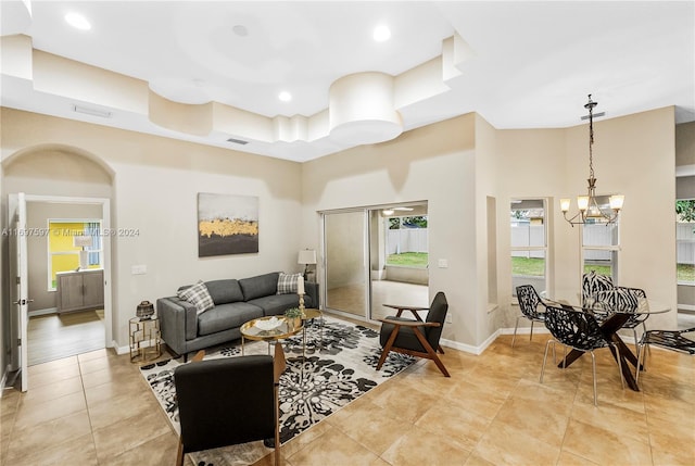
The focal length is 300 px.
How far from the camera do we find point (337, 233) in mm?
5824

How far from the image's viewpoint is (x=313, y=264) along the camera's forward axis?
19.7ft

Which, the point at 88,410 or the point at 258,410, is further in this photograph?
the point at 88,410

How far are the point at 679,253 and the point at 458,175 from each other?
4.69 m

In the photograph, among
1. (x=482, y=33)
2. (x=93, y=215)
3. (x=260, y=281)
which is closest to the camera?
(x=482, y=33)

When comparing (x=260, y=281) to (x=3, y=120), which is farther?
(x=260, y=281)

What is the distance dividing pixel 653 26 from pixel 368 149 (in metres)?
3.42

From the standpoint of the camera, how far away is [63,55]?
3.05 metres

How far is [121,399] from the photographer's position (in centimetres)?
290

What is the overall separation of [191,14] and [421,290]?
4.23m

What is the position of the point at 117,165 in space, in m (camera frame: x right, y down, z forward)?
(-3.15, -0.92, 4.06)

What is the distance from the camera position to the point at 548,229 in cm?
461

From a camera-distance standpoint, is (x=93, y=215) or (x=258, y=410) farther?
(x=93, y=215)

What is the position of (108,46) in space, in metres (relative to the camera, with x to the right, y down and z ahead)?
(-2.32, -1.81, 2.88)

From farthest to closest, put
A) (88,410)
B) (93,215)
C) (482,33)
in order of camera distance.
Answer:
(93,215), (88,410), (482,33)

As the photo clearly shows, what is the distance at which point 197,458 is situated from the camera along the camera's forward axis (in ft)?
6.93

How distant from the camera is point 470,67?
9.07ft

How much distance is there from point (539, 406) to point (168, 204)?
205 inches

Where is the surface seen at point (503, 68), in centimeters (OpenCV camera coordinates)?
(149, -156, 283)

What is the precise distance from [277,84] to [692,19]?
3.69m

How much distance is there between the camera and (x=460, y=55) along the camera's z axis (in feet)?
8.80

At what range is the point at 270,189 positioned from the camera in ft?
19.0

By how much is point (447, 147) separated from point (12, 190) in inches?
217
